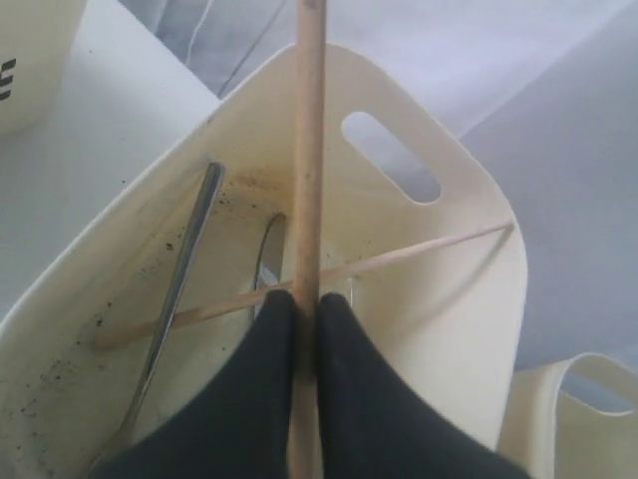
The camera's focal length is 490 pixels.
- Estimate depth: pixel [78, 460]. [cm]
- Around 25.0 cm
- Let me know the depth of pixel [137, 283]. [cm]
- Around 30.3 cm
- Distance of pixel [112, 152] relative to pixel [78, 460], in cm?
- Around 19.4 cm
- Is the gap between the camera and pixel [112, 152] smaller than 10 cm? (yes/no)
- No
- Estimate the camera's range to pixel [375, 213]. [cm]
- Around 34.6 cm
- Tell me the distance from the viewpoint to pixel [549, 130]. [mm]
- Around 344 mm
